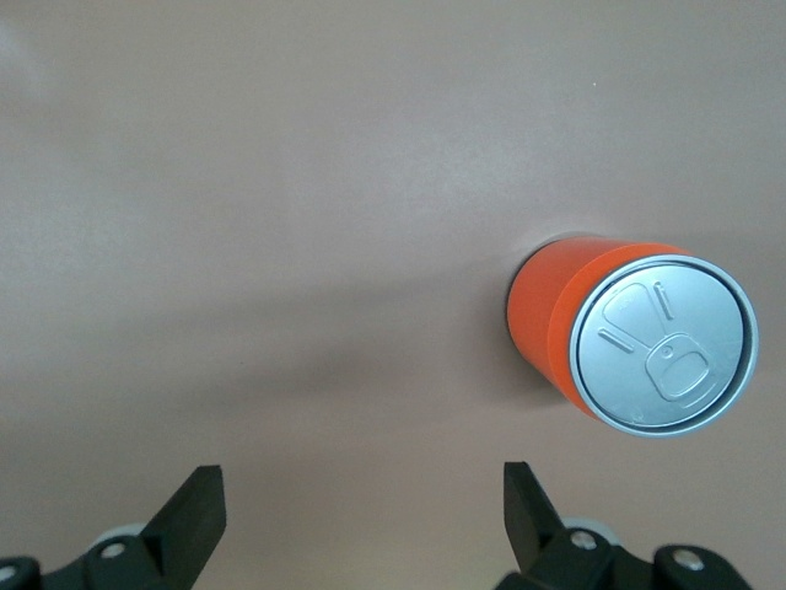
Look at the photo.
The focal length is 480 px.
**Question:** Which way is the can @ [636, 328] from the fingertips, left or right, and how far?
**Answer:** Right 22.3 centimeters.

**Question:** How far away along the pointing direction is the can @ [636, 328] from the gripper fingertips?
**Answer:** ~24.9 centimeters.

